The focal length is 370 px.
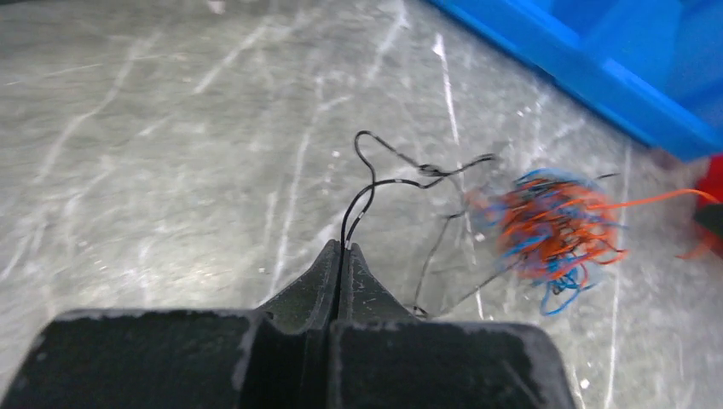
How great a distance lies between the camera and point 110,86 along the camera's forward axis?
23.1 centimetres

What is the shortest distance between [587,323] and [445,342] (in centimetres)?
33.0

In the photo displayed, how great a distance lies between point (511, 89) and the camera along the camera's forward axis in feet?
1.066

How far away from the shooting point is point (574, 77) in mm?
304

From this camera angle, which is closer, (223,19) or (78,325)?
(78,325)

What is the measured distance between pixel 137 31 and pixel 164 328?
0.277 meters

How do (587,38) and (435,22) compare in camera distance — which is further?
(435,22)

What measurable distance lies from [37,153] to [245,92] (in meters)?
0.126

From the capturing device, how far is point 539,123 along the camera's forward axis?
326mm

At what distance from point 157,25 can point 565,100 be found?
13.54 inches

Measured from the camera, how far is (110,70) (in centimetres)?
23.2

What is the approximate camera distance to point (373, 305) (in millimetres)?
83

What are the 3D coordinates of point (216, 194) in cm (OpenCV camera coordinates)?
(-9.3, -0.8, 23.6)

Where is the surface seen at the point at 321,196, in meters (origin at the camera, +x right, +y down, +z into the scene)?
(-0.027, -0.007, 0.256)

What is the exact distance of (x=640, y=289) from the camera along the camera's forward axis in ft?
1.057

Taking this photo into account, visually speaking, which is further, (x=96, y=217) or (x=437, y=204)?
(x=437, y=204)

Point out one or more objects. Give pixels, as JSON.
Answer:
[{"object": "black wire", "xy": [373, 185]}]

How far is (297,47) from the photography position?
0.273 m
